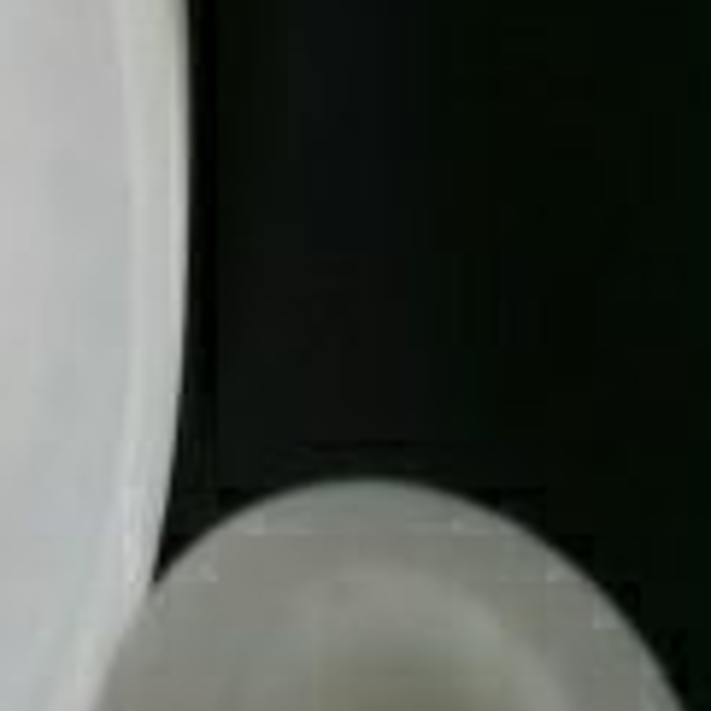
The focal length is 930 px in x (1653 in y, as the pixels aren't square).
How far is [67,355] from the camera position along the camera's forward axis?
0.132m

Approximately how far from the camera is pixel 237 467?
148 millimetres

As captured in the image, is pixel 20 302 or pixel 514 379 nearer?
pixel 20 302

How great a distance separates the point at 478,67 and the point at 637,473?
0.052 metres

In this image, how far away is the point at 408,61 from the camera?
13.2 centimetres

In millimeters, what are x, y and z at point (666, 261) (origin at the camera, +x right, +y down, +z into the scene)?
(49, -8, 148)

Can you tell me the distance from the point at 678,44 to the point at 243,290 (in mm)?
66

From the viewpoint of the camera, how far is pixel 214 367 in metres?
0.142

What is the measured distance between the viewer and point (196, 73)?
12.8 cm

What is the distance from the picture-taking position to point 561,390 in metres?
0.152

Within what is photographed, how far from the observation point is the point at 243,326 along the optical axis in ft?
0.461

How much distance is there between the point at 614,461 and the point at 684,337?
1.6cm

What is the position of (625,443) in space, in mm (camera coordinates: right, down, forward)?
(45, 8, 157)

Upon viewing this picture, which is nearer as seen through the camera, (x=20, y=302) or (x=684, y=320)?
(x=20, y=302)

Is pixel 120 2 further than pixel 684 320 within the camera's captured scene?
No

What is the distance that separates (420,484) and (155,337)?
0.051m

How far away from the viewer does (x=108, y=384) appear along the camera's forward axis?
134mm

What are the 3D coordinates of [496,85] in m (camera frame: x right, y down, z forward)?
(0.020, -0.022, 0.135)

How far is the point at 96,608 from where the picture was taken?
13.5cm

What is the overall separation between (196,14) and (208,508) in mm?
46

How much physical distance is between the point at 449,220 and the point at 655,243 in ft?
0.108
